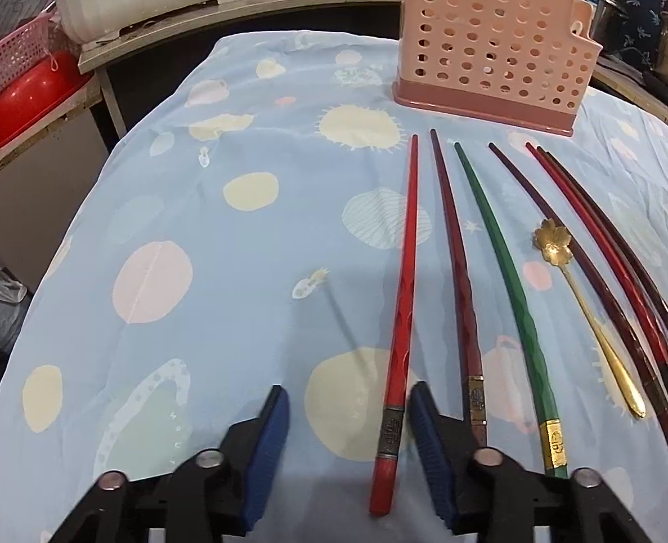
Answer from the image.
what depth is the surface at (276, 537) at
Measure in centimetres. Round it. 9 centimetres
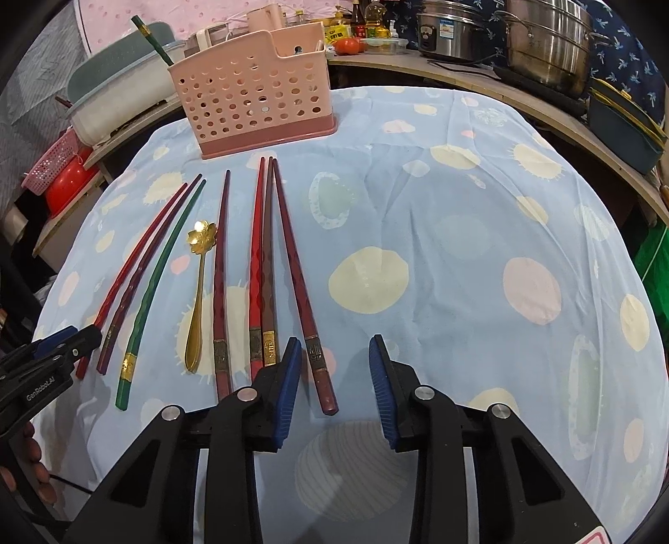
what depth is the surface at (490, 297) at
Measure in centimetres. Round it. 13 centimetres
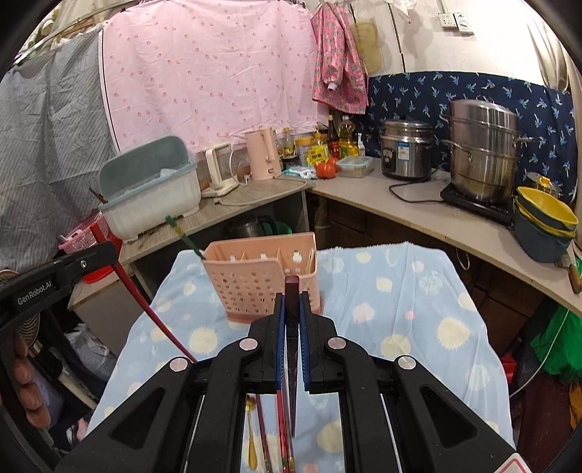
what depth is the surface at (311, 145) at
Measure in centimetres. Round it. 108 centimetres
